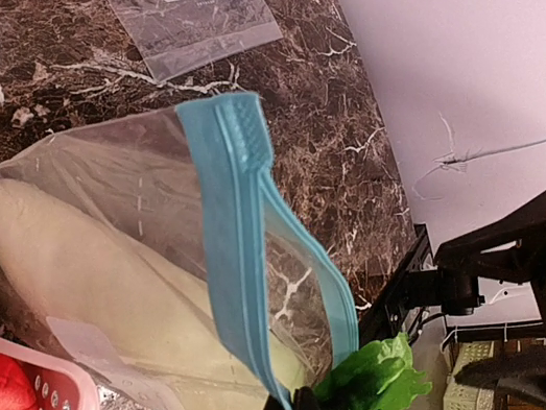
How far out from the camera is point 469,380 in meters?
0.112

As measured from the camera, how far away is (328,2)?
585mm

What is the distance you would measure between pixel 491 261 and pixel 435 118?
0.591 metres

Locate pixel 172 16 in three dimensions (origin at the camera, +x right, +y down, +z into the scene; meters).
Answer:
(-0.097, -0.180, 0.301)

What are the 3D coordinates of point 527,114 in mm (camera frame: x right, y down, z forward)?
(491, -179, 556)

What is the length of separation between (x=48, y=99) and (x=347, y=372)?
0.808 feet

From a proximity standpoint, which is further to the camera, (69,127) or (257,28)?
(257,28)

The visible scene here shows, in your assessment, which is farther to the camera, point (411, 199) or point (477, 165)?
point (411, 199)

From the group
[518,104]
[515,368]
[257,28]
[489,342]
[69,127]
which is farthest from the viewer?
[489,342]

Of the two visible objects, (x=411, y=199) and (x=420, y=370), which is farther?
(x=411, y=199)

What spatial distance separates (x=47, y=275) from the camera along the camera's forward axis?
0.143m

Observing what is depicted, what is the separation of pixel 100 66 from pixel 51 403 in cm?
22.8

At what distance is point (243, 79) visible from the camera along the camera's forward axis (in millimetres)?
364

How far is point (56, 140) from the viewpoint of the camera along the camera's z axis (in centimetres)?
20.4

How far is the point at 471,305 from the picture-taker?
1.530 feet

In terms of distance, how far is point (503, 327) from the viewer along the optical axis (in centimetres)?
68.0

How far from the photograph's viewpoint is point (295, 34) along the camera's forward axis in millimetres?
470

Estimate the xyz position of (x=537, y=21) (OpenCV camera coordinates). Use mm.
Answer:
(494, -351, 484)

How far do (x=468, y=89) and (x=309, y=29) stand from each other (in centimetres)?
35.1

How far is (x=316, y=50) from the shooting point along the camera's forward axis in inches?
19.90

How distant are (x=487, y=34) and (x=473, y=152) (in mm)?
243

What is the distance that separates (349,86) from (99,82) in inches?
17.06

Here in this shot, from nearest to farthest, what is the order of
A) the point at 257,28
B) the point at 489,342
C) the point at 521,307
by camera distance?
1. the point at 257,28
2. the point at 521,307
3. the point at 489,342
